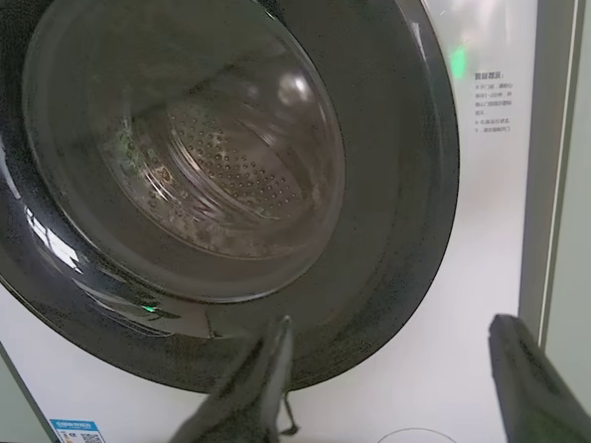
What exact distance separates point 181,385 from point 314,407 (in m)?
0.152

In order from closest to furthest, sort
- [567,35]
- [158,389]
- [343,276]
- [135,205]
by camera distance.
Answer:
[567,35] → [343,276] → [135,205] → [158,389]

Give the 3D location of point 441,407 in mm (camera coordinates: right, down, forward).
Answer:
(165, 214, 533)

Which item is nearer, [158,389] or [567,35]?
[567,35]

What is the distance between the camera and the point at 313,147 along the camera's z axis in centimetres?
44.9

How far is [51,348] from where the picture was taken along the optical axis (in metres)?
0.637

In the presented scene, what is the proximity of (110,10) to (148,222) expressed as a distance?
20.1 cm

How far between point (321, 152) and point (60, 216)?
0.926ft

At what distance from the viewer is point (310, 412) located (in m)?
0.583

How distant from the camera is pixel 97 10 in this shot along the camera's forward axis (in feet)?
1.466

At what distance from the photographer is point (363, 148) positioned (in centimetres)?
41.0

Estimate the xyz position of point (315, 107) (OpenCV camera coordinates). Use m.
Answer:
(0.018, -0.097, 0.431)

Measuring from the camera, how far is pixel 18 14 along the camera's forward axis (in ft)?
1.476

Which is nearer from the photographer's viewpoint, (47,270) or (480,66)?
(480,66)

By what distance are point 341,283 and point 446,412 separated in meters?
0.221

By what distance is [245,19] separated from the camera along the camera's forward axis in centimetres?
41.8

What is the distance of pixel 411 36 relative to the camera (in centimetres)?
35.1

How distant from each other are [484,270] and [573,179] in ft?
0.387

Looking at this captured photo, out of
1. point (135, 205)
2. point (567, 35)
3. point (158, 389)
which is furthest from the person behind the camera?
point (158, 389)

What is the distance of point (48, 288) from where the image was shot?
0.557 meters

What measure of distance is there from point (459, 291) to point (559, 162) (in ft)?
0.508

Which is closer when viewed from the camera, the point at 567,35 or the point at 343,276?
the point at 567,35

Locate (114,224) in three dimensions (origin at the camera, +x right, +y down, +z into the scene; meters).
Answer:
(-0.183, 0.005, 0.546)
